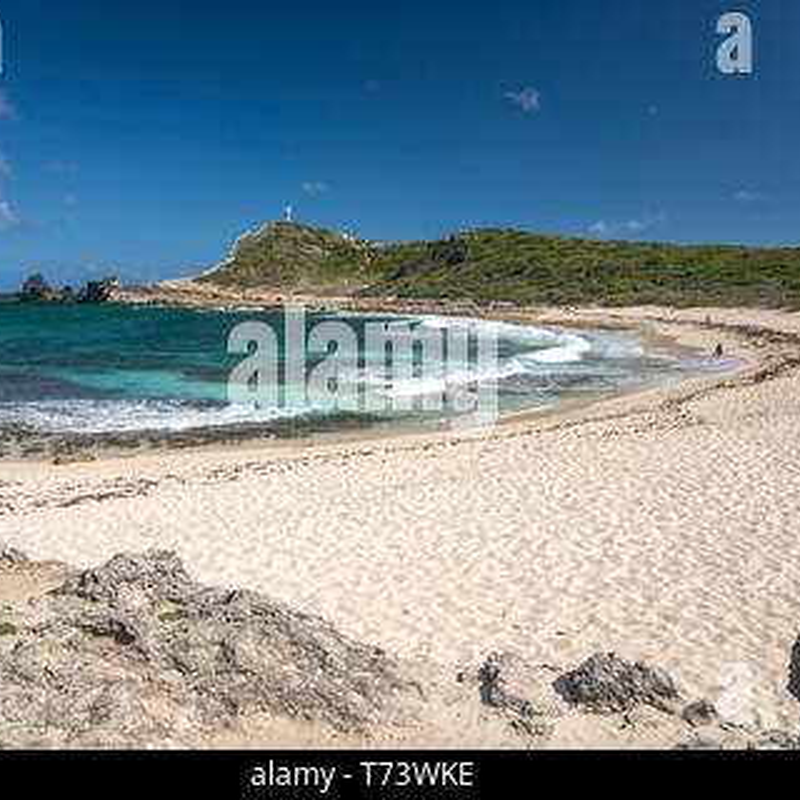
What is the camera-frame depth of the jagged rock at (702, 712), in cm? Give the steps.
Opposite edges: (681, 713), (718, 713)
True size parallel to the image plane ≈ 22.7 cm
Size in the image = 718 - 681 = 37 px
Focal length ≈ 600 px
Distance = focal length * true size / size in the image = 600 * 22.7 / 37 = 368.1 cm
